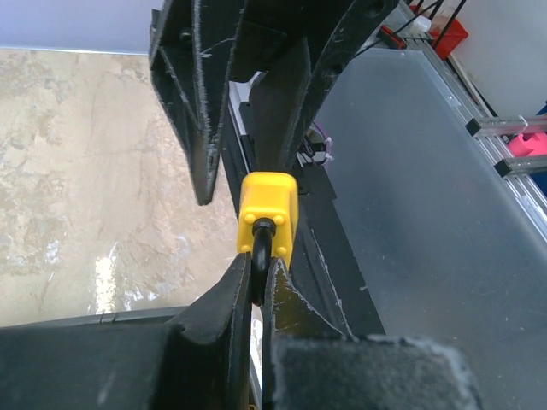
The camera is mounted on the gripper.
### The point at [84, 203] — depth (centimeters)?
Roughly 43 cm from the viewpoint.

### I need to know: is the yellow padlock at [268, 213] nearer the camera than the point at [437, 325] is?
yes

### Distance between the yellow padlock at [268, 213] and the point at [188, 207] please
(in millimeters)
They're about 340 mm apart.

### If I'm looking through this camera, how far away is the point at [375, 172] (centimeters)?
Looks like 58 cm.

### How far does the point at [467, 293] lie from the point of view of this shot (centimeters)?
The depth is 50 cm.

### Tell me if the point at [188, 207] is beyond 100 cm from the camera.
no

